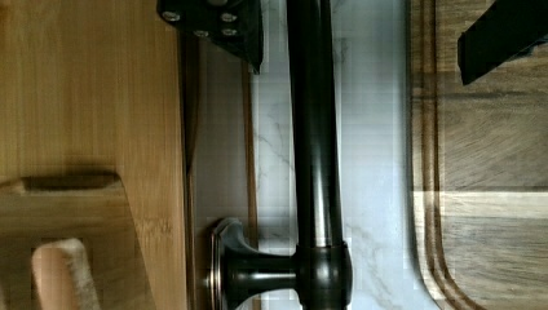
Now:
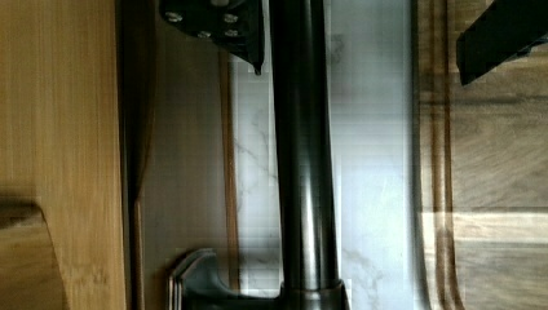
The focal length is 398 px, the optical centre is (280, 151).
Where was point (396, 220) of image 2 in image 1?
[391, 199]
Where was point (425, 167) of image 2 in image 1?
[417, 152]
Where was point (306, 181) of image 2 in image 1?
[317, 160]
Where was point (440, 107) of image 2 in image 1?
[429, 101]
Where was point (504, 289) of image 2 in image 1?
[483, 256]
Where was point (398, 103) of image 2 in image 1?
[394, 99]
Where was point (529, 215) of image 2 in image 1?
[504, 193]
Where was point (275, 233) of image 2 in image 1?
[288, 210]
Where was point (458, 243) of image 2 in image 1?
[444, 217]
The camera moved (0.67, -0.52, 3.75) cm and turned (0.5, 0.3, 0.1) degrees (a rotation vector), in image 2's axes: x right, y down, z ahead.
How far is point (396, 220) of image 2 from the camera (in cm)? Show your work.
Same point in image 1: (391, 199)
Lens distortion: small
With the camera's turn undone = (391, 199) rotated by (-0.5, -0.3, -0.1) degrees = (389, 202)
Shift in y = 202 - 220 = -18 px
Pixels from centre = 202 - 151 = 51 px
Depth = (focal length * move down - pixels from centre * move ahead) / shift = (398 * (-0.52) - 51 * 3.75) / (-18) = (-206.96 - 191.25) / (-18) = -398.21 / (-18) = 22.1 cm
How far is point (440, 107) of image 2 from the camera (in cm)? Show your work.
Same point in image 1: (429, 101)
Lens distortion: small
With the camera's turn undone = (429, 101) rotated by (-0.5, -0.3, -0.1) degrees = (426, 104)
Shift in x = 426 - 440 = -14 px
Pixels from centre = 426 - 280 = 146 px
Depth = (focal length * move right - pixels from centre * move ahead) / shift = (398 * 0.67 - 146 * 3.75) / (-14) = (266.66 - 547.5) / (-14) = -280.84 / (-14) = 20.1 cm
